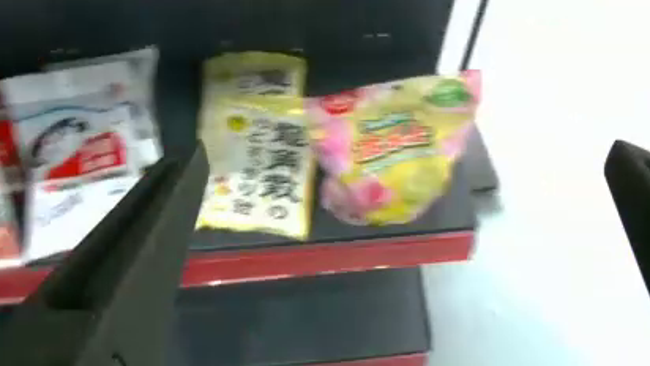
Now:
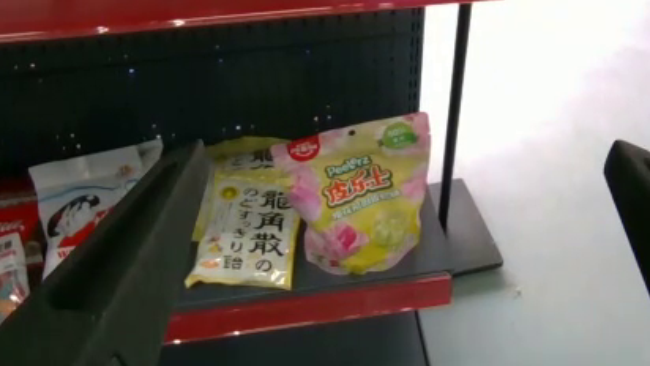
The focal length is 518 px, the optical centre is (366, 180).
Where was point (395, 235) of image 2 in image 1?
[424, 192]
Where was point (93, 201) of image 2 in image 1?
[80, 126]
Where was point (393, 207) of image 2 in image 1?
[428, 164]
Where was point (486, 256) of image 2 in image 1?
[484, 179]
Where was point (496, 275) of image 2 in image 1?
[490, 198]
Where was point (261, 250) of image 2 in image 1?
[272, 194]
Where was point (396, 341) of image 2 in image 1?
hidden
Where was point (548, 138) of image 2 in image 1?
[556, 54]
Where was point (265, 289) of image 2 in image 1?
[278, 237]
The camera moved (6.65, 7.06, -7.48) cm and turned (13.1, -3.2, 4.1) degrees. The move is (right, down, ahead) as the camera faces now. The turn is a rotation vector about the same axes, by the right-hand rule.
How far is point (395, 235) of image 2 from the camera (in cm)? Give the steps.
Same point in image 1: (424, 192)
Lens distortion: small
Corrected for the turn = (424, 192) rotated by (-13.1, 3.2, -4.1) degrees = (461, 308)
Shift in y = 308 - 235 = 73 px
Pixels from centre = 308 - 180 = 128 px
Depth = (focal length × move down - pixels from centre × move ahead) / shift = (518 × 7.06 - 128 × (-7.48)) / 73 = (3657.08 - (-957.44)) / 73 = 4614.52 / 73 = 63.2 cm
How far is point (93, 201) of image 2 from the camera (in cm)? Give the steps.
Same point in image 1: (80, 126)
Lens distortion: small
Corrected for the turn = (80, 126) rotated by (-13.1, 3.2, -4.1) degrees = (116, 264)
Shift in y = 264 - 201 = 63 px
Pixels from centre = 264 - 180 = 84 px
Depth = (focal length × move down - pixels from centre × move ahead) / shift = (518 × 7.06 - 84 × (-7.48)) / 63 = (3657.08 - (-628.32)) / 63 = 4285.4 / 63 = 68.0 cm
